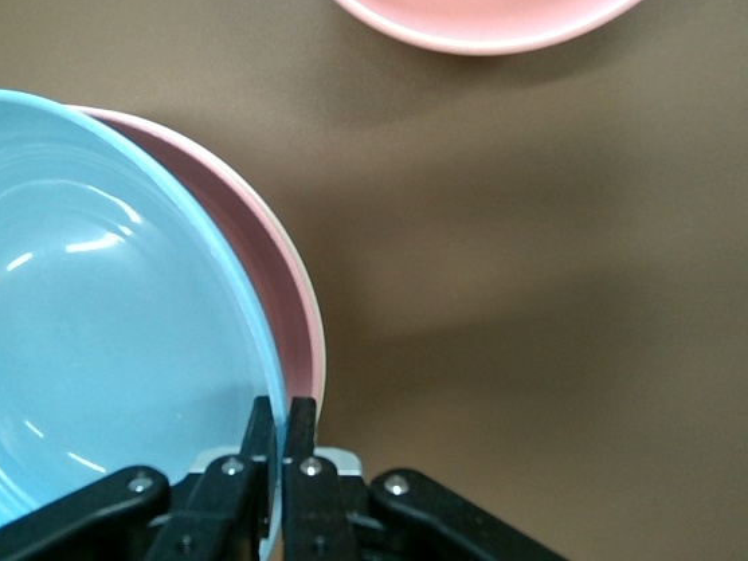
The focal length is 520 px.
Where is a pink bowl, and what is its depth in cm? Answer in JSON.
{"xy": [262, 246], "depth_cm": 21.0}
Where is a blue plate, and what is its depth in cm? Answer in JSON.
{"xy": [81, 333], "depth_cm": 19.9}
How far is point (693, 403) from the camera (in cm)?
21.4
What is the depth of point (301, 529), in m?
0.090
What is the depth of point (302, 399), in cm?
15.7
